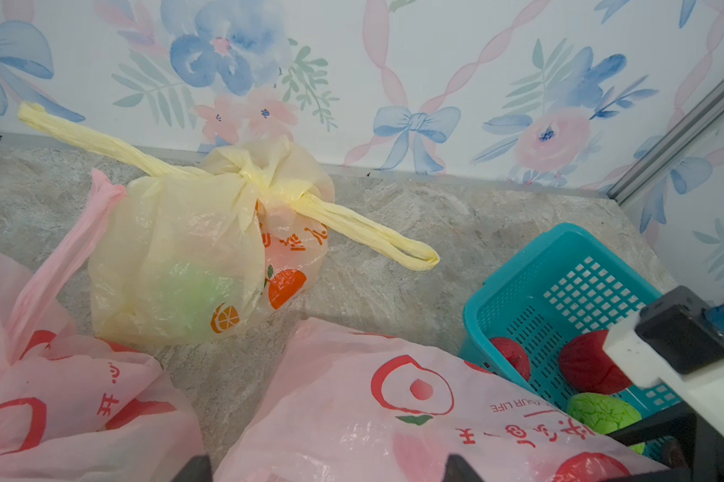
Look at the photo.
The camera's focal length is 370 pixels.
depth of the pink bag at (3, 435): 18.3 cm
sideways offset of the green fruit at (604, 413) from fingertips: Right: 28.6 cm
the pink bag at (3, 435) lateral side: Left
the green fruit at (604, 413) distance from lens: 38.0 cm
